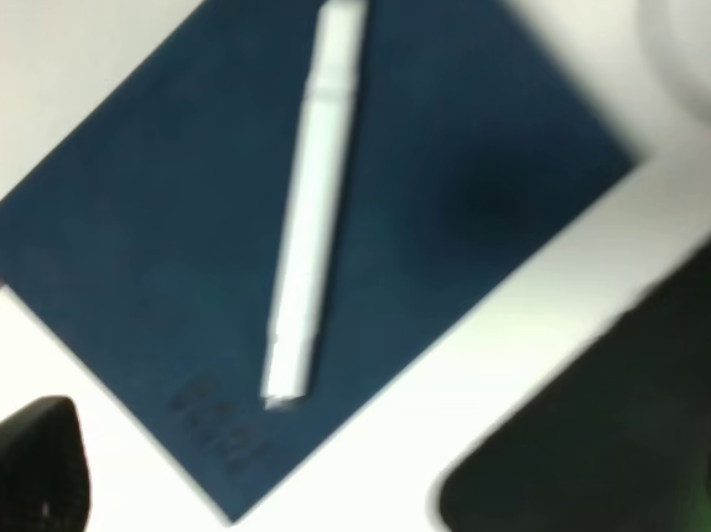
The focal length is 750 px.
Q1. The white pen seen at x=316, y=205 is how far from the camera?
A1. 296 mm

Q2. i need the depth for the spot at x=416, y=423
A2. 337 mm

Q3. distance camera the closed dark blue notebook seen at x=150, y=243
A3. 308 mm

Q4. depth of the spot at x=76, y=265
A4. 310 mm

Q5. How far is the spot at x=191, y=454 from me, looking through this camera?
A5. 322 mm

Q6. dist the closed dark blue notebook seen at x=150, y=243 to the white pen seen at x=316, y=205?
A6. 71 mm

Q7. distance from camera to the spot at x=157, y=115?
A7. 300 mm

